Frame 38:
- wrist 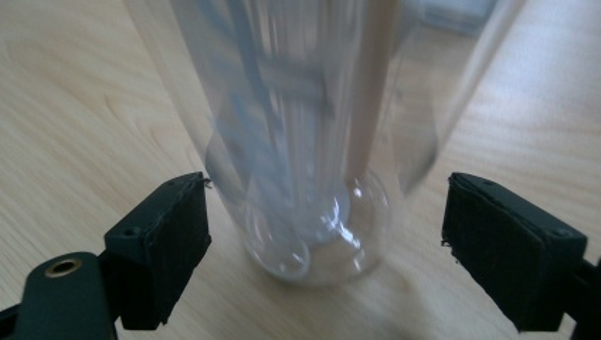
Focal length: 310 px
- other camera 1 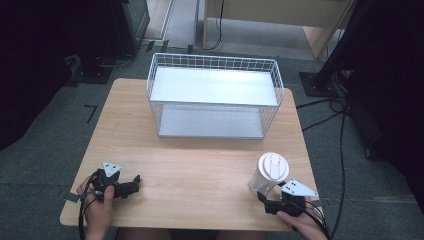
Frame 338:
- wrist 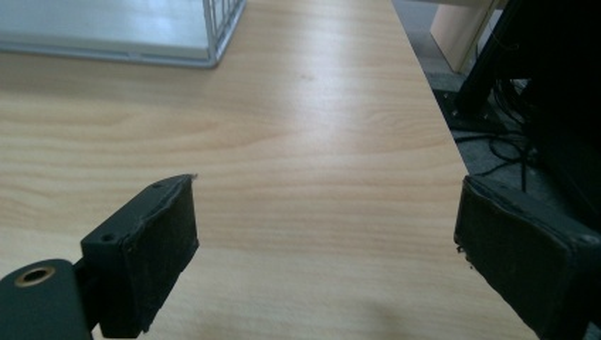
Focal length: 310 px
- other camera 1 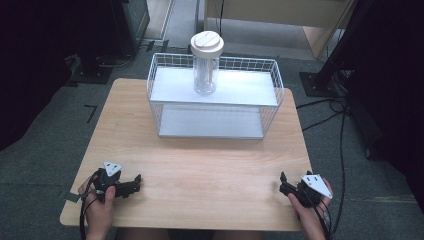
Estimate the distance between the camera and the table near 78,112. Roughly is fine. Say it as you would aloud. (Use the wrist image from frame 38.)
Nineteen centimetres.

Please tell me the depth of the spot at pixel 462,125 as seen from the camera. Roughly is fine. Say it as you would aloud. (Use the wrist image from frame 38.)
Seventeen centimetres.

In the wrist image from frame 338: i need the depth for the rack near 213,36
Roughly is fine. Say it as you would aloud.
Twenty-two centimetres.

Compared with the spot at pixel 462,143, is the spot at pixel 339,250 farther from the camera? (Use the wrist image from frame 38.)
No.

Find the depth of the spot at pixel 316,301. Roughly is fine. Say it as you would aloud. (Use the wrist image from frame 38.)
Twelve centimetres.

